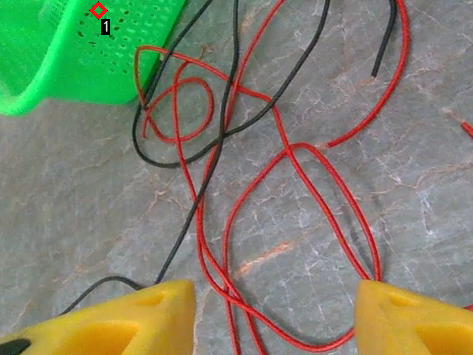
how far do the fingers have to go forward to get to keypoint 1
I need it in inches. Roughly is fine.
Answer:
9
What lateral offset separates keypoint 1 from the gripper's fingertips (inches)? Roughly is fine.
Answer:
5 left
